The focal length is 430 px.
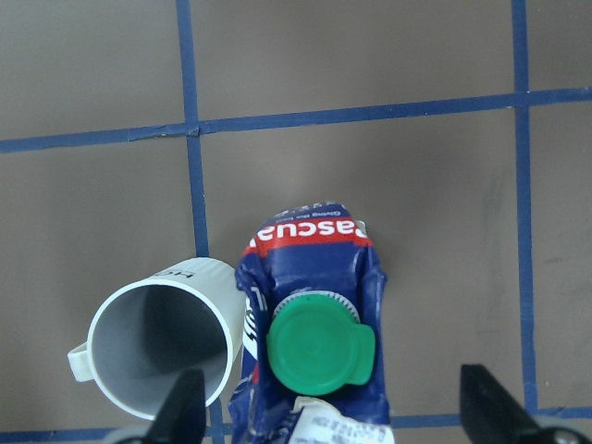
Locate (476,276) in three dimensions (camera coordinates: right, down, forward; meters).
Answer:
(0.134, 0.040, 0.322)

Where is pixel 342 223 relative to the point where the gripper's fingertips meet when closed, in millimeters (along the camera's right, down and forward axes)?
(5, -57, 3)

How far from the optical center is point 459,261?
32.2 centimetres

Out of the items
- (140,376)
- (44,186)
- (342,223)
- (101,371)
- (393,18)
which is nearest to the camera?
(342,223)

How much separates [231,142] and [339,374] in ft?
0.74

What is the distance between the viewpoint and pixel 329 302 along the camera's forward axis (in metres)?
0.14

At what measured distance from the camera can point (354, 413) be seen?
0.14m

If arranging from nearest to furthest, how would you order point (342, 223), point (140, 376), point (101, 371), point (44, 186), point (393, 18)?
point (342, 223)
point (101, 371)
point (140, 376)
point (393, 18)
point (44, 186)

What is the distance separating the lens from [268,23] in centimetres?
31.5

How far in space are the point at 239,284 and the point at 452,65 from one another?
0.25m

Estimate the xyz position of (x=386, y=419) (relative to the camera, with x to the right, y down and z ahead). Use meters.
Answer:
(0.028, 0.062, 0.135)

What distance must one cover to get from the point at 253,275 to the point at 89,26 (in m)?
0.28

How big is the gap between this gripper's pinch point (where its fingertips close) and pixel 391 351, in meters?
0.19

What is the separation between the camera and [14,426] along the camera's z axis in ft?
1.17

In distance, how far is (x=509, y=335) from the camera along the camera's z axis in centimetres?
32.4

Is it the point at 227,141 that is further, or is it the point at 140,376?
the point at 227,141

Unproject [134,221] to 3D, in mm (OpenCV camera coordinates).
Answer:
(-127, 0, 335)

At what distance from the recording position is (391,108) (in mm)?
315

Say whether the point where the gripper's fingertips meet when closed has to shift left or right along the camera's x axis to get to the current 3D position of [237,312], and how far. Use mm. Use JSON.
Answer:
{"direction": "left", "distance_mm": 50}

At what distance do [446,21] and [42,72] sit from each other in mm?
305

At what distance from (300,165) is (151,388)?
0.598 feet

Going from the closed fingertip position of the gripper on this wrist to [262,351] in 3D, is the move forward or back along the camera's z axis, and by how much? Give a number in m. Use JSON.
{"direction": "back", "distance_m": 0.021}

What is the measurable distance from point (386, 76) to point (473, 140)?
79mm

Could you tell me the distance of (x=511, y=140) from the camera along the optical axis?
1.023 ft

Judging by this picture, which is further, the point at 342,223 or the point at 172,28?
the point at 172,28

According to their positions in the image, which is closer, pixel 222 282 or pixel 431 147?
pixel 222 282

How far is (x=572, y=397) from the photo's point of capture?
1.067ft
